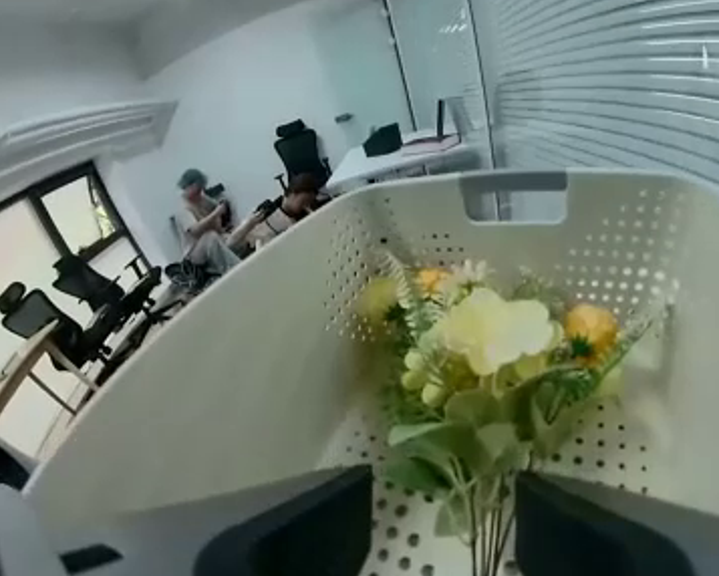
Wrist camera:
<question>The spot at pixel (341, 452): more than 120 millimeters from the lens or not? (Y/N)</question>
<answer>Y</answer>
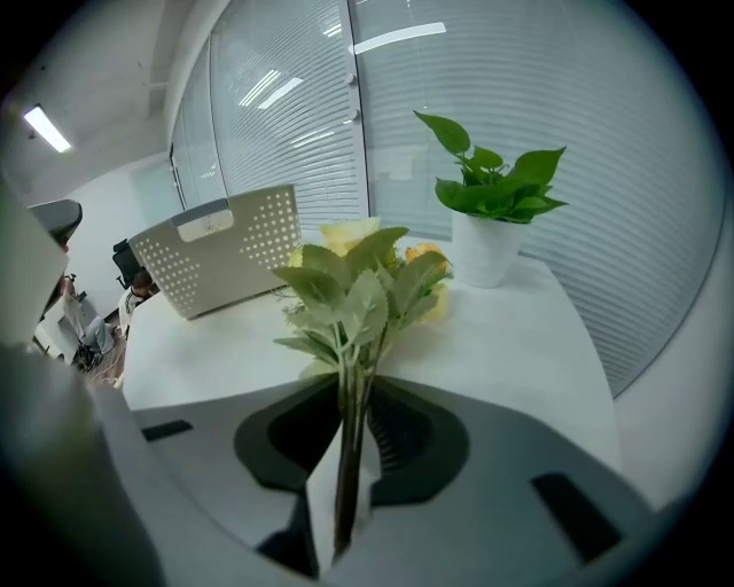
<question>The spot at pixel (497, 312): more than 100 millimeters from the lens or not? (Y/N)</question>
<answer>Y</answer>
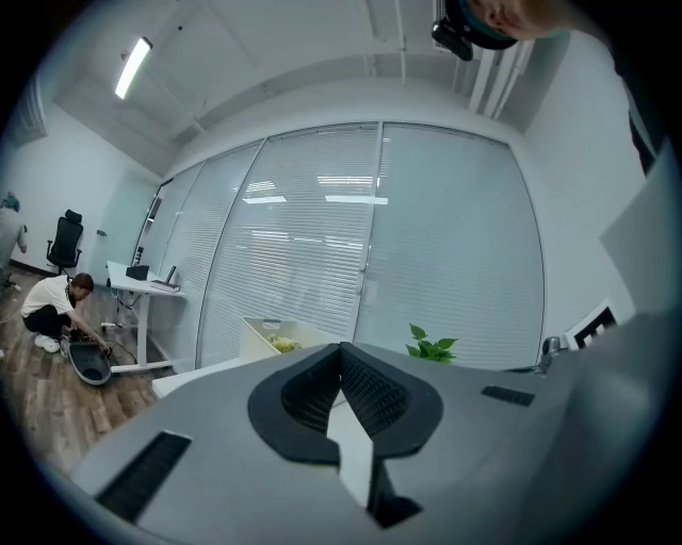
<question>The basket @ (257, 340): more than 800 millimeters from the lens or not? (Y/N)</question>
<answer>N</answer>
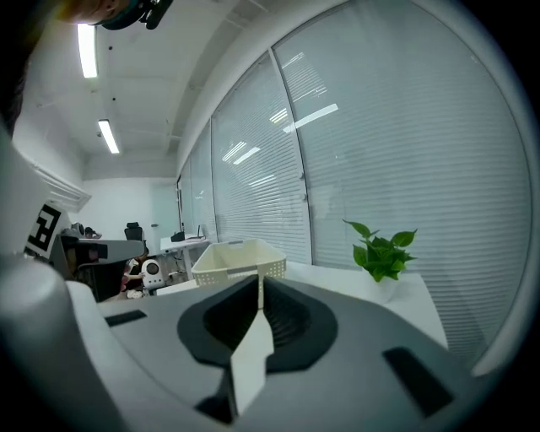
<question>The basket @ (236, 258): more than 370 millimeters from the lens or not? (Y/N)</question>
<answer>Y</answer>
